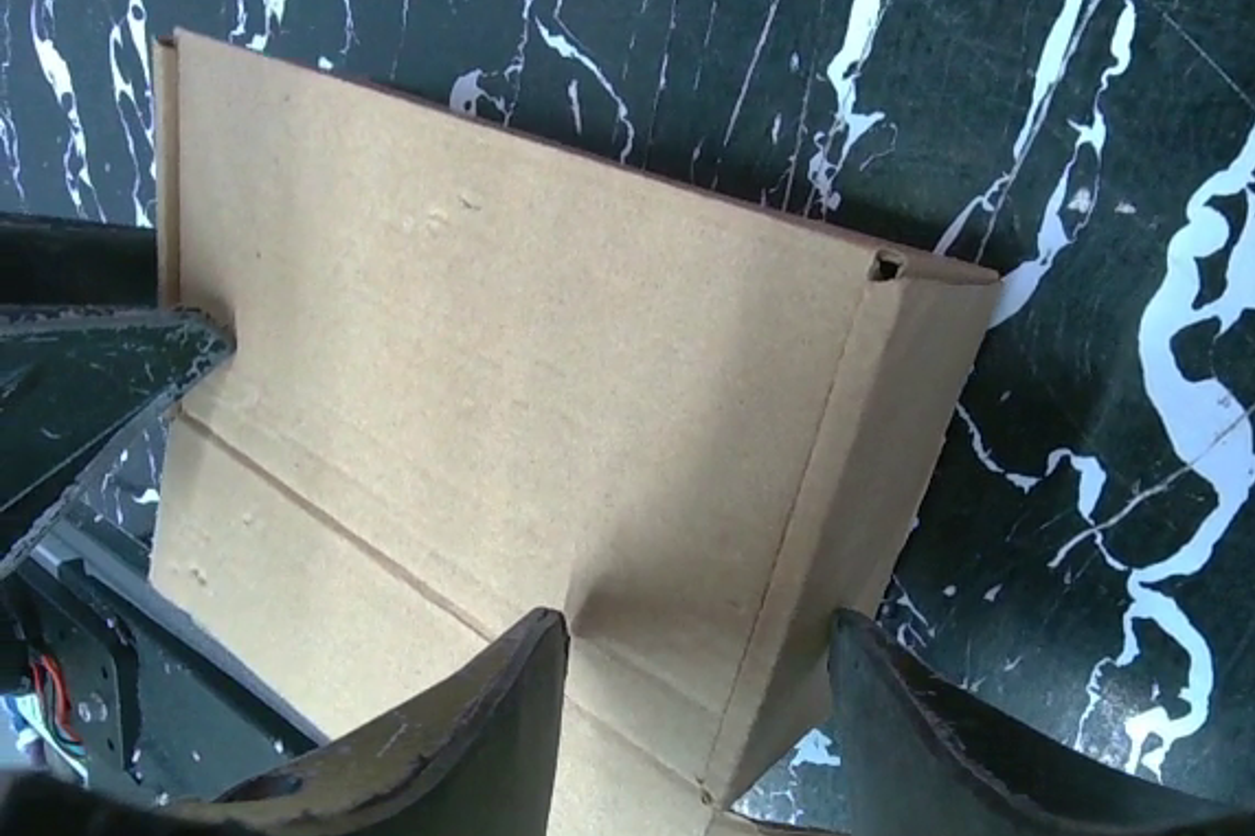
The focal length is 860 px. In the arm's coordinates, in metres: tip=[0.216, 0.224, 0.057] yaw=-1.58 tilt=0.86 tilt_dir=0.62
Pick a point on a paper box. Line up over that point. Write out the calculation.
Paper box: at (538, 371)
Where the gripper would land: (700, 634)
Error right in the picture ≈ -0.027 m
Error up in the picture ≈ 0.046 m
Picture right, in the arm's axes = (cos(yaw), sin(yaw)) = (cos(-1.58), sin(-1.58)) = (-0.009, -1.000)
Picture up, in the arm's axes = (-sin(yaw), cos(yaw)) = (1.000, -0.009)
Move = error right × picture right + error up × picture up = -0.027 × (-0.009, -1.000) + 0.046 × (1.000, -0.009) = (0.046, 0.027) m
Goal = tip + move = (0.216, 0.224) + (0.046, 0.027) = (0.262, 0.251) m
Length of the move = √(0.046² + 0.027²) = 0.053 m
Lined up before moving (within 0.02 m)? 0.053 ≥ 0.02, so no
